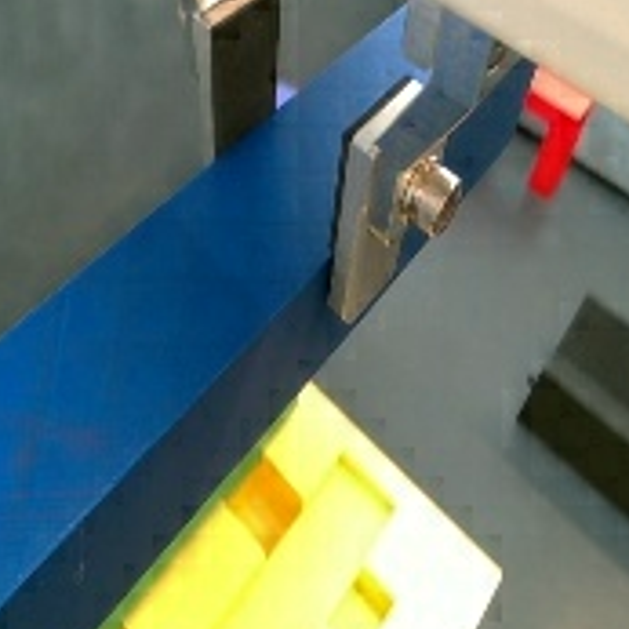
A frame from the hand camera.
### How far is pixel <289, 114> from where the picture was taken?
17 centimetres

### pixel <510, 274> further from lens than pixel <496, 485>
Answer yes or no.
yes

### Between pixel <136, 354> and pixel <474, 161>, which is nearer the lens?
pixel <136, 354>

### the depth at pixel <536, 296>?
48 centimetres

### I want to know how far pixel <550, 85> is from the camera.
51 centimetres

